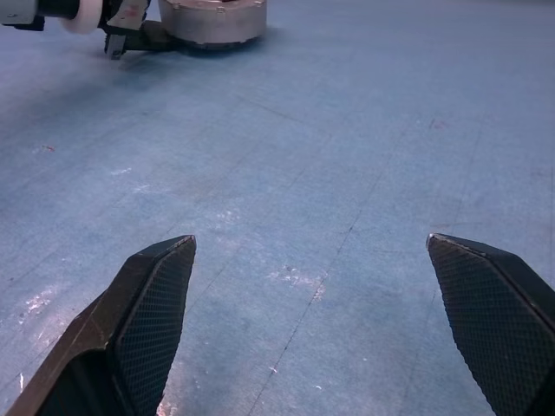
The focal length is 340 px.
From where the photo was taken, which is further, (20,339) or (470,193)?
(470,193)

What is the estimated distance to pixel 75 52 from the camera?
33.4cm

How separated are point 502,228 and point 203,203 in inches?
5.65

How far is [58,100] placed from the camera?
0.26 m

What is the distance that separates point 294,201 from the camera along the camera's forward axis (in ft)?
0.59

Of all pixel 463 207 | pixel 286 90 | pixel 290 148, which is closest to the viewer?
pixel 463 207

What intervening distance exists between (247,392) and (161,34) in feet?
1.07

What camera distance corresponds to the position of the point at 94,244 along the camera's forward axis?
0.16 m

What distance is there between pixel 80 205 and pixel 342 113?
0.567 feet

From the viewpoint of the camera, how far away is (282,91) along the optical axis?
0.876 ft

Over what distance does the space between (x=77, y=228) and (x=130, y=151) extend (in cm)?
6.5

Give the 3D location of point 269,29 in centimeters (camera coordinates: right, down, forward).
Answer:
(-0.4, -19.7, 37.7)

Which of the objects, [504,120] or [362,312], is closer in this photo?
[362,312]

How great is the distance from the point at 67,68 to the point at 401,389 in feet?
1.15

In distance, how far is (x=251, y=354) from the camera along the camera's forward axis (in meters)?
0.12

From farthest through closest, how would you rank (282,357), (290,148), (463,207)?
(290,148)
(463,207)
(282,357)

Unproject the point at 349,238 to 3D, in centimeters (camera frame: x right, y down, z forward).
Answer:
(3.5, 1.4, 15.7)

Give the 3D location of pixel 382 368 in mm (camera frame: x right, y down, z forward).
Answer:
(37, 54, 114)

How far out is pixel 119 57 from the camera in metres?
0.32

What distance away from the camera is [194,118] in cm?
23.9

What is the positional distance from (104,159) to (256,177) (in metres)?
0.09

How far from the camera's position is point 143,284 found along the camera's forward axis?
7.1 centimetres
